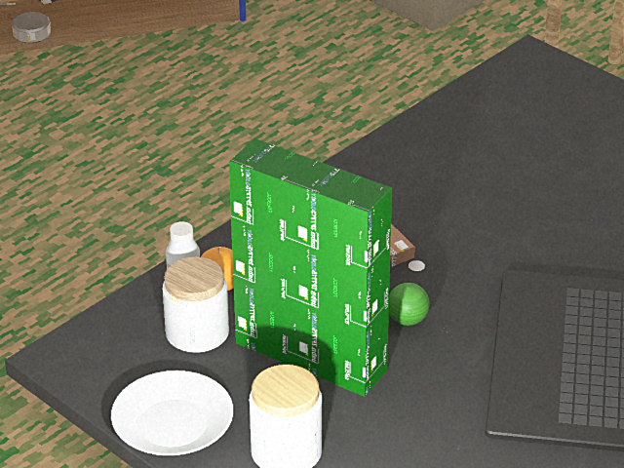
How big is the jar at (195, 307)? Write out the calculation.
Actual size ≈ 12.2 cm
Endpoints: (193, 257), (197, 351)
Size in the image = √((197 − 193)² + (351 − 257)²) = 94 px
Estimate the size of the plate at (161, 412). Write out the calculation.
Actual size ≈ 15.1 cm
Endpoints: (111, 412), (232, 412)
Size in the image = 232 − 111 = 121 px
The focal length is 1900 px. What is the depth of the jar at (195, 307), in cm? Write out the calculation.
Depth = focal length × actual size / size in the image = 1900 × 12.2 / 94 = 246.6 cm
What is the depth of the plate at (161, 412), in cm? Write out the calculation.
Depth = focal length × actual size / size in the image = 1900 × 15.1 / 121 = 237.1 cm
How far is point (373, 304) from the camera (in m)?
2.349
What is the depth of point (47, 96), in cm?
410.9
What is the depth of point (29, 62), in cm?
421.2
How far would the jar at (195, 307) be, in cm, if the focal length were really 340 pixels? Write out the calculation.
Depth = focal length × actual size / size in the image = 340 × 12.2 / 94 = 44.1 cm
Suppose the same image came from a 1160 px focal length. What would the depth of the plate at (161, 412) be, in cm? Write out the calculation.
Depth = focal length × actual size / size in the image = 1160 × 15.1 / 121 = 144.8 cm
